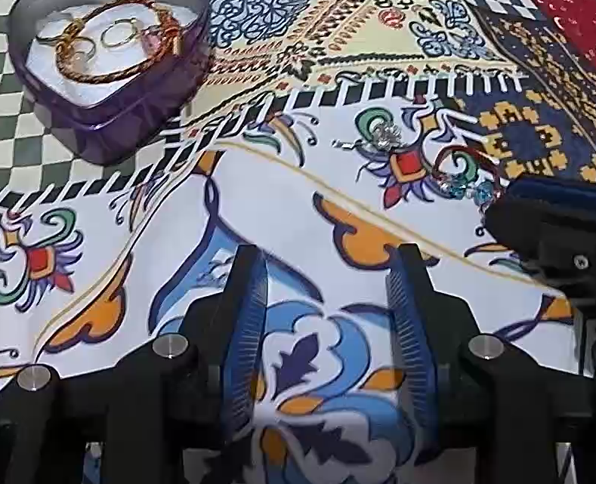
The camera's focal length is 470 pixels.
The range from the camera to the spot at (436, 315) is 9 cm.
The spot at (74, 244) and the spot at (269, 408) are 9 cm apart.
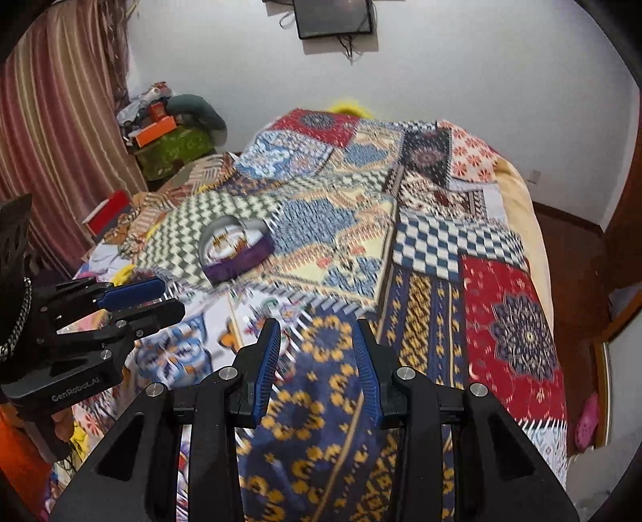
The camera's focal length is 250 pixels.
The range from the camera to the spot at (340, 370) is 17 cm.
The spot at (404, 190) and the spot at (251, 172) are 34 cm apart.
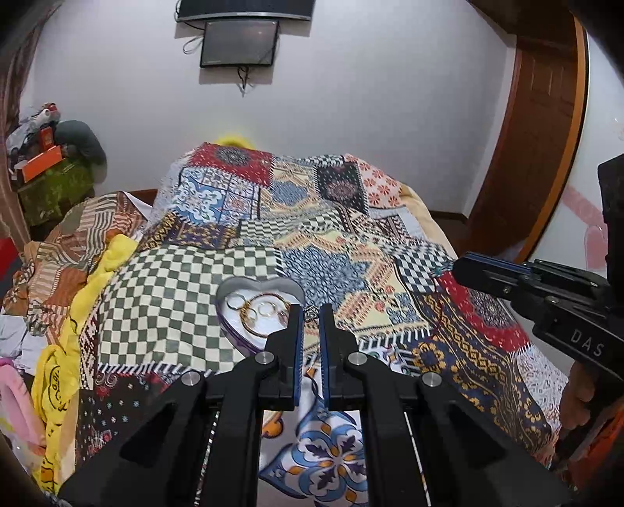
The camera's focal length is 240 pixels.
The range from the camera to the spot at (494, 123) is 143 cm.
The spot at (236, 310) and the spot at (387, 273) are 20 cm apart.
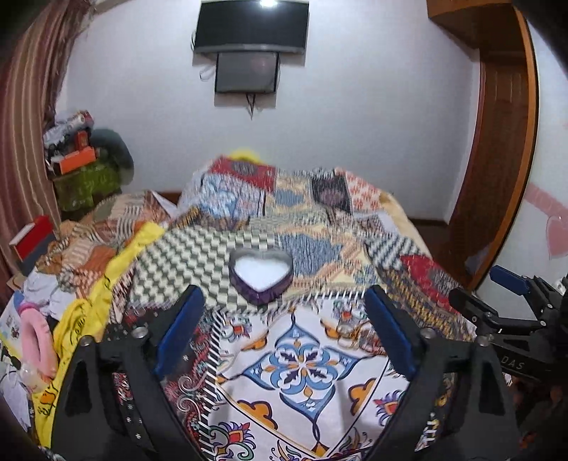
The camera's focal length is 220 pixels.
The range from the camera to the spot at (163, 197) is 92 cm.
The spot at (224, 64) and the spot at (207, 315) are 142 cm apart.
